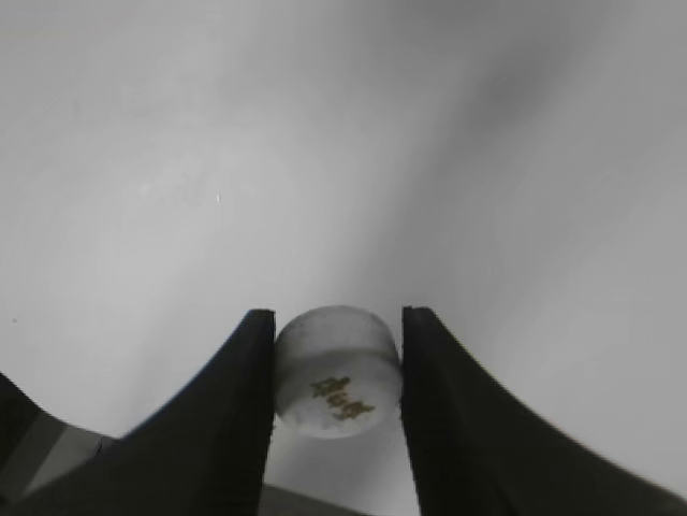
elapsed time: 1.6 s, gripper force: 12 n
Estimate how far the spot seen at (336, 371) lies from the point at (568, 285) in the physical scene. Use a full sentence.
From the point at (568, 285) to the spot seen at (336, 371) it is 21.2 cm.
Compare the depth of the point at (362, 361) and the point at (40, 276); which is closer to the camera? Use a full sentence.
Between the point at (362, 361) and the point at (40, 276), the one more in the foreground is the point at (362, 361).
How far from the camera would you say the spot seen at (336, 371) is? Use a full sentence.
Measured from the camera, the spot seen at (336, 371) is 10.9 cm away.
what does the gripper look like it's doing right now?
it seems to be holding or picking up a small whitish round object over a pale surface.
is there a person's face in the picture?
no, there isn't
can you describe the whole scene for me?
two dark gripper fingers come in from the bottom of the view with a whitish rounded object between them, which has some brownish markings on it. behind it is a mostly bare, pale grey surface with soft shadows and a few tiny specks. the bottom left corner shows darker areas past the edge of the surface.
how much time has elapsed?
1.6 s
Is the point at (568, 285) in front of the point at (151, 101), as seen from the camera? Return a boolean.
False
